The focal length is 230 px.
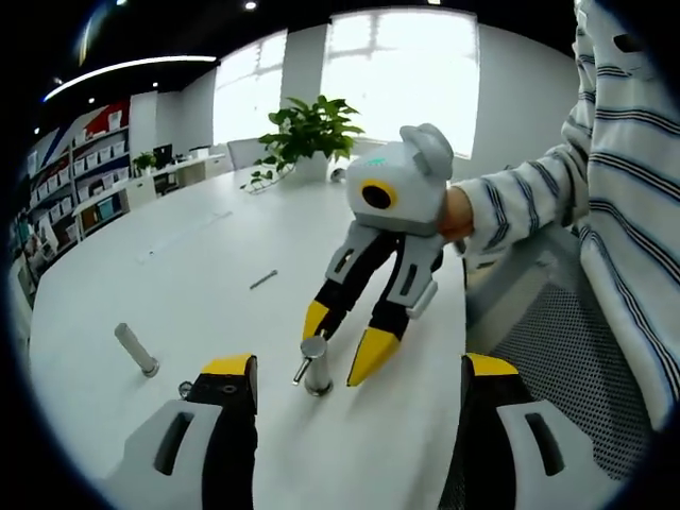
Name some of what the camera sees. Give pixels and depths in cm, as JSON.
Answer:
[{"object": "pin", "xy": [313, 367], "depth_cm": 14.3}, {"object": "potted plant", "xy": [302, 132], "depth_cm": 71.4}]

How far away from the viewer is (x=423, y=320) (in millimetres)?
260

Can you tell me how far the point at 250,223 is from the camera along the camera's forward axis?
46.9 centimetres

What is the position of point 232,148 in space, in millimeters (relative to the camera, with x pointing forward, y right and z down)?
(1084, -737, -676)

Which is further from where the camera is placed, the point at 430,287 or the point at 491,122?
the point at 491,122

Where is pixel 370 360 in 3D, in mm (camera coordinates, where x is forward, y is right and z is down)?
(144, 11, 69)

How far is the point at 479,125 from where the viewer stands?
1.690 metres

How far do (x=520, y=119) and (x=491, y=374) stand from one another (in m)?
2.555

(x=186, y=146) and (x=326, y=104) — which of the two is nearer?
(x=326, y=104)

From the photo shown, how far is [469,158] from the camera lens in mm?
1899

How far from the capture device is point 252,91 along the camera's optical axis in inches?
94.00

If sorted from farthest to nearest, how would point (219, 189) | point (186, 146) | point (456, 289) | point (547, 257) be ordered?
point (186, 146) > point (219, 189) > point (456, 289) > point (547, 257)

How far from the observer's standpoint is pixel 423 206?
149mm

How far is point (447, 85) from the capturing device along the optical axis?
1.609 m

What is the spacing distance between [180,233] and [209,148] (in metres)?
3.648

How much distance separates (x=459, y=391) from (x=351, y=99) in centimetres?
267.0

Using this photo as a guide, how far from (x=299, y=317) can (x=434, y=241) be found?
0.564ft

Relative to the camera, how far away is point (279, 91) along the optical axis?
2.181 m
